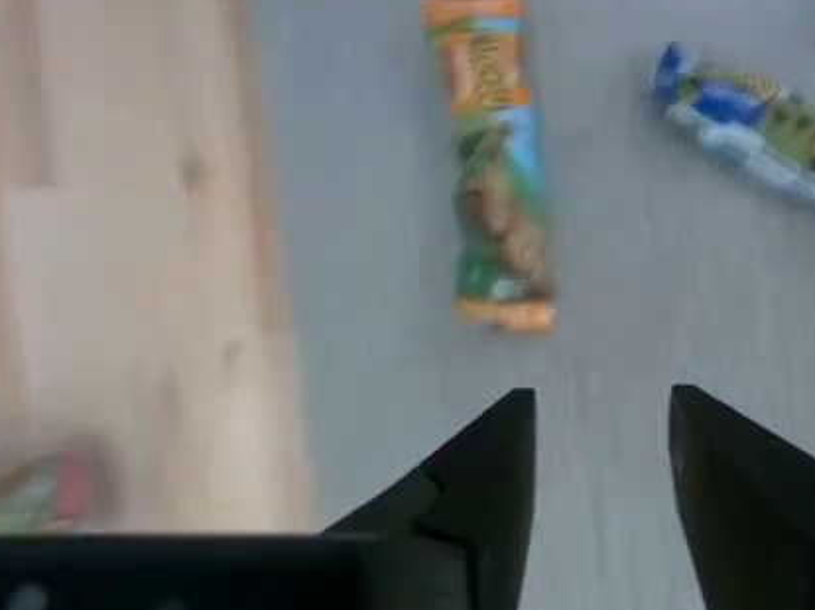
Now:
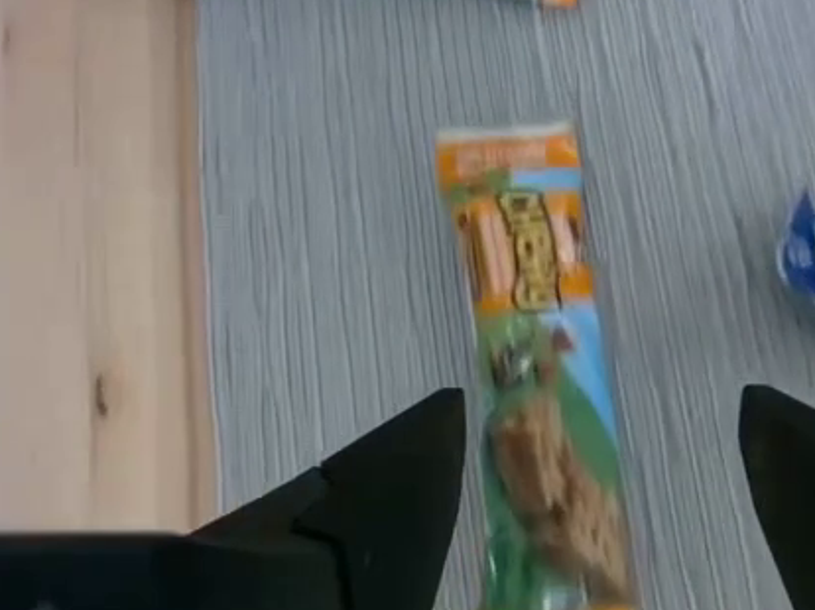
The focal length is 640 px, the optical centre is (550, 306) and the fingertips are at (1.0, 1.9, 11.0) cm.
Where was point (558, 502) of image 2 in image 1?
[504, 230]
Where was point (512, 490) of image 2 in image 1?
[476, 221]
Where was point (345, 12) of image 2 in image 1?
out of view
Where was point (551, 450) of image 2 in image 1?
[500, 200]
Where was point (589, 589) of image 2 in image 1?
[522, 286]
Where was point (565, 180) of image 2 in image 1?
[512, 25]
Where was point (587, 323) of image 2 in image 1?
[523, 121]
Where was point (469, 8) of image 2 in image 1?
out of view
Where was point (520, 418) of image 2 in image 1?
[480, 180]
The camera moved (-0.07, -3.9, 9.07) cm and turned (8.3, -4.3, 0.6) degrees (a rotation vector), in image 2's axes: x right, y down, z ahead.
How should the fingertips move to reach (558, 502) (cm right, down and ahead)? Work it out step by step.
Same point in image 1: (504, 230)
Lens distortion: small
With the camera's turn undone = (504, 230) rotated by (-8.3, 4.3, -0.6) degrees = (552, 323)
Shift in y = 323 - 502 = -179 px
Pixels from centre = 323 - 306 = 17 px
Depth = (focal length * move down - pixels from centre * move ahead) / shift = (640 * (-3.9) - 17 * 9.07) / (-179) = (-2496 - 154.19) / (-179) = -2650.19 / (-179) = 14.8 cm
Right of the camera = (x - centre x) * depth / focal length = (558 - 550) * 14.8 / 640 = 0.2 cm
Down from the camera = (y - centre y) * depth / focal length = (502 - 306) * 14.8 / 640 = 4.5 cm
From the fingertips = (right, down, depth) - fingertips = (0.2, 4.5, 14.8) - (1.0, 1.9, 11.0) = (-0.8, 2.6, 3.8) cm
If I closed now, would that point be between the fingertips? no
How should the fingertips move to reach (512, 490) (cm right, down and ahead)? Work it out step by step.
Same point in image 1: (476, 221)
Lens distortion: small
With the camera's turn undone = (476, 221) rotated by (-8.3, 4.3, -0.6) degrees = (524, 315)
Shift in y = 315 - 490 = -175 px
Pixels from centre = 315 - 306 = 9 px
Depth = (focal length * move down - pixels from centre * move ahead) / shift = (640 * (-3.9) - 9 * 9.07) / (-175) = (-2496 - 81.63) / (-175) = -2577.63 / (-175) = 14.7 cm
Right of the camera = (x - centre x) * depth / focal length = (512 - 550) * 14.7 / 640 = -0.9 cm
Down from the camera = (y - centre y) * depth / focal length = (490 - 306) * 14.7 / 640 = 4.2 cm
From the fingertips = (right, down, depth) - fingertips = (-0.9, 4.2, 14.7) - (1.0, 1.9, 11.0) = (-1.9, 2.3, 3.7) cm
If I closed now, would that point be between the fingertips? no
